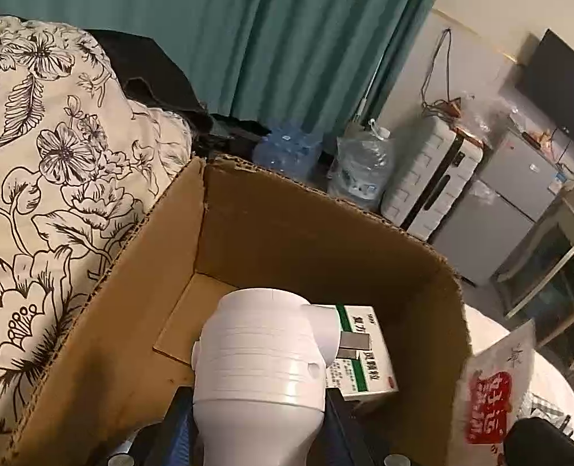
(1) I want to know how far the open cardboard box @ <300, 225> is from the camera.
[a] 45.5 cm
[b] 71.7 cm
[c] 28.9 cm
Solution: [c]
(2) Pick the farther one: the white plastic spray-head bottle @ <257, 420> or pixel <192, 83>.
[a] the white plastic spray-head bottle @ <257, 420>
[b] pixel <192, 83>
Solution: [b]
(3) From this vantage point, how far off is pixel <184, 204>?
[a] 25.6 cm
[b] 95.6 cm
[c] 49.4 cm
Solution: [a]
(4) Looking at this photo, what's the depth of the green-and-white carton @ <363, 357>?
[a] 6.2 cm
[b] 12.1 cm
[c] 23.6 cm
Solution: [c]
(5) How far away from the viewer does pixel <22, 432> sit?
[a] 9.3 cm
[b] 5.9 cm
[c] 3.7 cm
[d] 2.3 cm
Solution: [a]
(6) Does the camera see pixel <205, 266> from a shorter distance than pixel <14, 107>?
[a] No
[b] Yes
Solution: [a]
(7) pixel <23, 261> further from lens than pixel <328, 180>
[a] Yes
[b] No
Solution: [b]
